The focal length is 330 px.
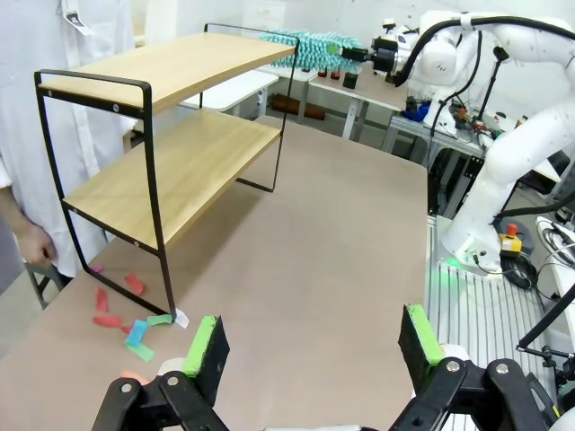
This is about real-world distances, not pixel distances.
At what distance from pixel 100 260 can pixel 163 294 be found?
152 mm

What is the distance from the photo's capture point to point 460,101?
2433 mm

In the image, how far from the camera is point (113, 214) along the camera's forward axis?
1.328ft

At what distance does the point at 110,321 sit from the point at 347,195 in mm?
606

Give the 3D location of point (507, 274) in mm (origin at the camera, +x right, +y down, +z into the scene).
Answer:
(690, 169, 876)

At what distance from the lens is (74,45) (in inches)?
18.53

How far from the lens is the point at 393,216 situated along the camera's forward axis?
0.779 meters

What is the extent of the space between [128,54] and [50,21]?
23.4cm

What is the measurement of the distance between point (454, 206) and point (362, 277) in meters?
1.790

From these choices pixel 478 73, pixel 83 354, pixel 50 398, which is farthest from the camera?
pixel 478 73

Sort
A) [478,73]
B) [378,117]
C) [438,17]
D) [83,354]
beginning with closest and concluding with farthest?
[83,354] → [438,17] → [478,73] → [378,117]

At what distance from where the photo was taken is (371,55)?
0.770m

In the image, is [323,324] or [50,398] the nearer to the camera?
[50,398]

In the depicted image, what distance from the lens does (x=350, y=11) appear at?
267.7 cm

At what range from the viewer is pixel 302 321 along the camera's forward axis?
51.9 cm

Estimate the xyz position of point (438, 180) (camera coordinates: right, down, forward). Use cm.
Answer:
(116.4, -31.9, 238.6)

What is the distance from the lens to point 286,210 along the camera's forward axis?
0.730m

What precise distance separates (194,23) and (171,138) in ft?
5.643

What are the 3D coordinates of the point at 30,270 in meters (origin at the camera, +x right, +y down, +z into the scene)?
(-1.122, 0.212, 1.070)

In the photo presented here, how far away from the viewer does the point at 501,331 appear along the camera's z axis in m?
0.715

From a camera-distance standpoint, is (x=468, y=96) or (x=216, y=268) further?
(x=468, y=96)

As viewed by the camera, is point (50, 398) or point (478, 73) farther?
point (478, 73)

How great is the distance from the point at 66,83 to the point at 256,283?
0.432 metres
